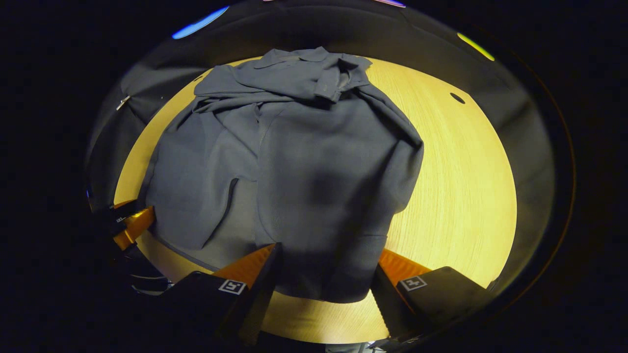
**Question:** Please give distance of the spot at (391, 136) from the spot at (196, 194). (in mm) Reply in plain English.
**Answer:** The actual distance between the spot at (391, 136) and the spot at (196, 194) is close to 254 millimeters.

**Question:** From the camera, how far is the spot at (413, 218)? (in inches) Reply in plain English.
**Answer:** The camera sees the spot at (413, 218) at a depth of 5.7 inches.

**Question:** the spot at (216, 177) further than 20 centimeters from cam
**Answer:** no

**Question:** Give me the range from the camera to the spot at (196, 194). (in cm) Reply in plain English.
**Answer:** In this image, the depth of the spot at (196, 194) is roughly 13.9 centimeters.

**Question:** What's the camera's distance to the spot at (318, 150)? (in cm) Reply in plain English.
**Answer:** The distance from the camera to the spot at (318, 150) is 16.9 centimeters.

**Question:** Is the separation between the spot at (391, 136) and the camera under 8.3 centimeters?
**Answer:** no

